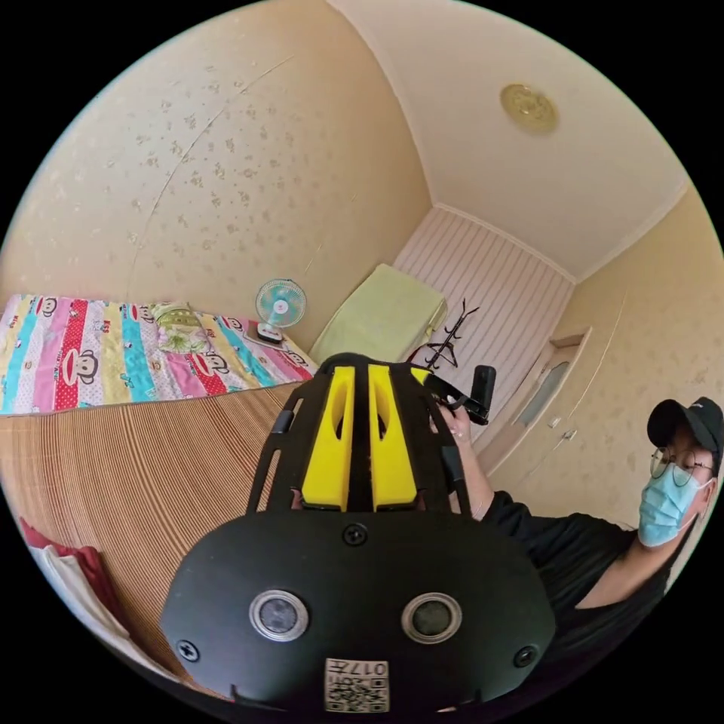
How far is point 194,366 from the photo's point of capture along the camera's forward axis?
725 mm

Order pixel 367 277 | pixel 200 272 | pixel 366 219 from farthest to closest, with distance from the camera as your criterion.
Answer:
1. pixel 367 277
2. pixel 366 219
3. pixel 200 272

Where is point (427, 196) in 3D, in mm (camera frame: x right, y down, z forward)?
(779, -2195, 2101)

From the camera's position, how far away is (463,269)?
7.585 feet

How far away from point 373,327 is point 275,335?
1085mm

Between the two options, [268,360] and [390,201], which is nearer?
[268,360]

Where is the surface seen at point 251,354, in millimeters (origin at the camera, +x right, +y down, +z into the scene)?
(-635, -85, 1082)

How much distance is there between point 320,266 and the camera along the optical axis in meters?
1.668

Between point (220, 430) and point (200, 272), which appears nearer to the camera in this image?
point (220, 430)

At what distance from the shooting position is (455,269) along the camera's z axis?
7.701 feet

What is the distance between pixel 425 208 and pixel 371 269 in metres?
1.200

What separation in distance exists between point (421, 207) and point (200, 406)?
2.980 meters

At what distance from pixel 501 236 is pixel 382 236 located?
1.571 m

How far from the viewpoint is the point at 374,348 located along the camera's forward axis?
215.1cm

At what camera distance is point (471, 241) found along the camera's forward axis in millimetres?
2236

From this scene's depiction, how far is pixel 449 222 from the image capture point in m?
2.307

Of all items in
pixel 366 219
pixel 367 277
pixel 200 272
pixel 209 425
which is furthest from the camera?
pixel 367 277

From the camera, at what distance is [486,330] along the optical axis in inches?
88.94

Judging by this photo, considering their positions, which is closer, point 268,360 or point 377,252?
point 268,360

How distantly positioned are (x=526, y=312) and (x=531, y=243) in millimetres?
879

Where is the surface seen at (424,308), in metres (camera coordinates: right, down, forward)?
(0.600, -0.629, 2.087)

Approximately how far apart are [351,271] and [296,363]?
124.8 cm

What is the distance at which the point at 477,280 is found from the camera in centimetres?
226.1
